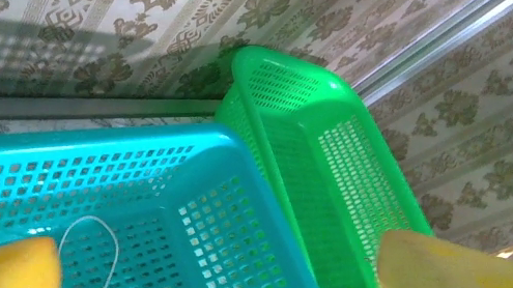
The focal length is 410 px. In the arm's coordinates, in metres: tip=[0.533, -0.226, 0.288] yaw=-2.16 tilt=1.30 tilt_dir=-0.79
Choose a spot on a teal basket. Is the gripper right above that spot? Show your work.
Teal basket: at (193, 214)
Where the gripper would land: below the image
Error right in the image ~ 0.134 m
Error up in the image ~ 0.163 m
Image right, in the arm's axes = (cos(yaw), sin(yaw)) = (cos(-2.16), sin(-2.16)) = (-0.556, -0.831)
Image up, in the arm's axes = (-sin(yaw), cos(yaw)) = (0.831, -0.556)
Move = error right * image right + error up * image up = 0.134 * (-0.556, -0.831) + 0.163 * (0.831, -0.556) = (0.061, -0.202) m
Goal = tip + move = (0.533, -0.226) + (0.061, -0.202) = (0.594, -0.428) m
Length of the move = sqrt(0.061**2 + (-0.202)**2) = 0.211 m
Lined up (within 0.02 m)? 0.211 >= 0.02, so no
